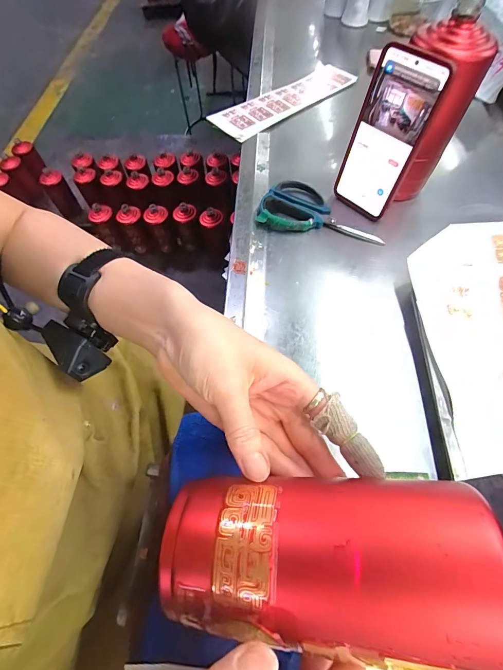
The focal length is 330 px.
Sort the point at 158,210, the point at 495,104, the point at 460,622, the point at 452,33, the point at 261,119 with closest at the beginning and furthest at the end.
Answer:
the point at 460,622 → the point at 452,33 → the point at 261,119 → the point at 495,104 → the point at 158,210

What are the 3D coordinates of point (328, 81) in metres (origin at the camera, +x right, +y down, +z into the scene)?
(0.147, -0.481, 0.634)

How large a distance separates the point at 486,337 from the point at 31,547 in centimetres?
41.0

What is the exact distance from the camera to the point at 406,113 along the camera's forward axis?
362 mm

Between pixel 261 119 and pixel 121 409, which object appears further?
pixel 261 119

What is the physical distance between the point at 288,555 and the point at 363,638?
4.4 cm

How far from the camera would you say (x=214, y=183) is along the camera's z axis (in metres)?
1.162

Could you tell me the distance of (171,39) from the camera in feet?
4.704

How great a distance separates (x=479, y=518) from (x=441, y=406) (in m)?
0.155

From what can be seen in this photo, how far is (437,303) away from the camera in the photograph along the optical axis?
1.180ft

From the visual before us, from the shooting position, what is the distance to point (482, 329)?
0.353m

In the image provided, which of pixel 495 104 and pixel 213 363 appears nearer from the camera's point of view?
pixel 213 363

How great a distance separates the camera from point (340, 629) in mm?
152

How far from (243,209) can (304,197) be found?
0.086 metres

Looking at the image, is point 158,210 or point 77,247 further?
point 158,210

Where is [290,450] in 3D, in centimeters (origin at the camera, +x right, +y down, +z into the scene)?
(2.8, 8.2, 23.7)

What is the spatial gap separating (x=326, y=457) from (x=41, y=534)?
0.170 metres

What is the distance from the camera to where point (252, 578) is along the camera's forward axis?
15.9 cm

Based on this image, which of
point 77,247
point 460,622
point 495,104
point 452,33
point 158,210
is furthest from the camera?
point 158,210

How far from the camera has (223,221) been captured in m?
1.068

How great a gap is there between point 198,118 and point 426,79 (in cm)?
174.5

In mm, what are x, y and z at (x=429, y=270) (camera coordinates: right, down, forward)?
(195, -71, 367)

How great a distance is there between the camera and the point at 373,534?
0.170 m
